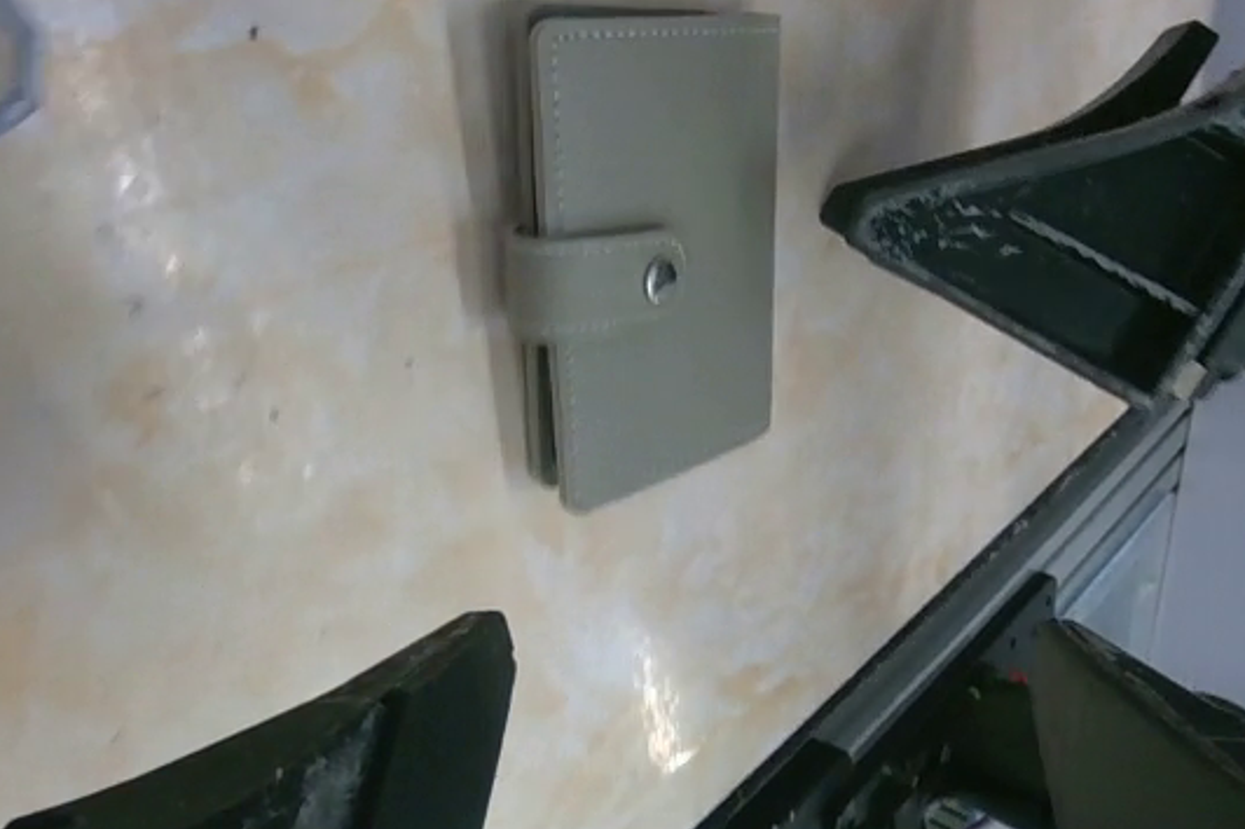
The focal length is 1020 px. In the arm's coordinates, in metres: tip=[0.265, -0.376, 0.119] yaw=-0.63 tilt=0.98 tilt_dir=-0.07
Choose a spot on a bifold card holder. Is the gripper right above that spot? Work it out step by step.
Bifold card holder: at (640, 249)
Spot straight below the gripper: (371, 482)
Offset right in the picture ≈ 0.055 m
Offset up in the picture ≈ 0.043 m
Picture right, in the arm's axes = (cos(yaw), sin(yaw)) = (cos(-0.63), sin(-0.63)) = (0.808, -0.589)
Picture up, in the arm's axes = (-sin(yaw), cos(yaw)) = (0.589, 0.808)
Move = offset right * picture right + offset up * picture up = 0.055 * (0.808, -0.589) + 0.043 * (0.589, 0.808) = (0.070, 0.002) m
New position = tip + move = (0.265, -0.376) + (0.070, 0.002) = (0.335, -0.374) m
Distance to move = sqrt(0.070^2 + 0.002^2) = 0.070 m
Lined up (within 0.02 m)? 0.070 >= 0.02, so no
